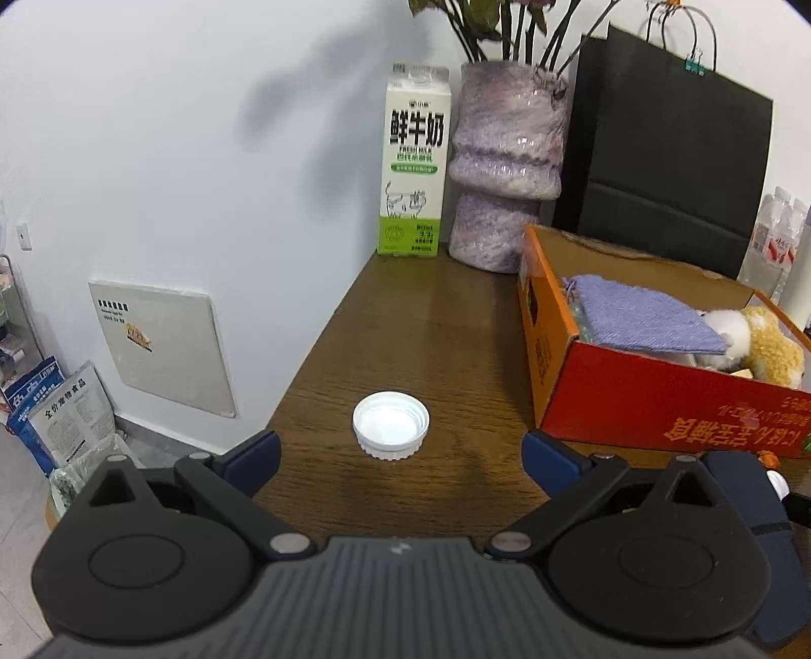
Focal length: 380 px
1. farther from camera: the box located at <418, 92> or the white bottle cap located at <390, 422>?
The box, I'd say.
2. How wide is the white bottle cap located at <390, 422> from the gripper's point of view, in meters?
Approximately 0.040 m.
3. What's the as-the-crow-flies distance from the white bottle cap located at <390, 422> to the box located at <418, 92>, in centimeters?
Somewhere around 34.4 cm.
